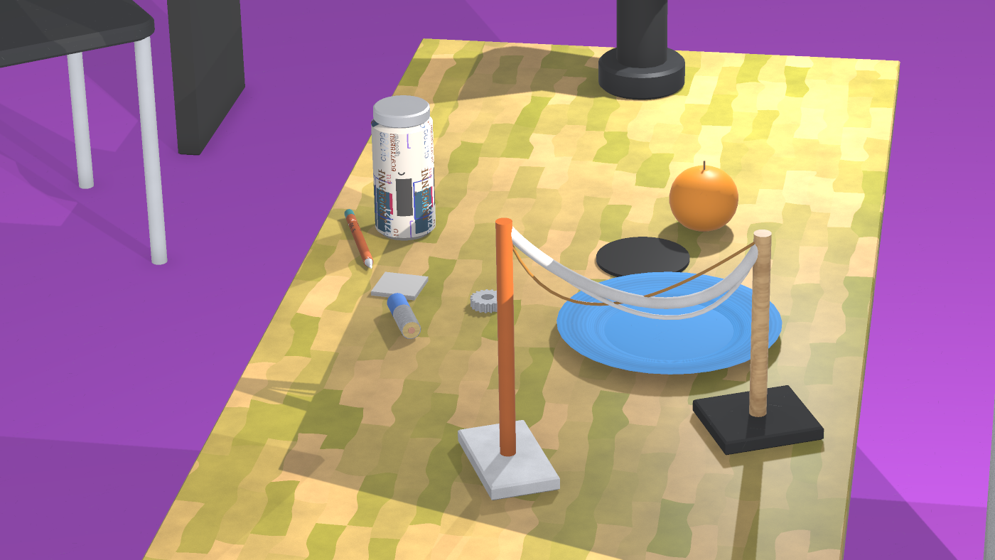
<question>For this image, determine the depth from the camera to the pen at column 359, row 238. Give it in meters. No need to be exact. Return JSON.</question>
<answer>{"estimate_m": 3.1}</answer>
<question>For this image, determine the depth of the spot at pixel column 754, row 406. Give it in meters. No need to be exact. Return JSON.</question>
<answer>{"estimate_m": 2.7}</answer>
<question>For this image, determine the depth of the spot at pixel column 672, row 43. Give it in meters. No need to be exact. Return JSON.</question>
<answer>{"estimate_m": 5.9}</answer>
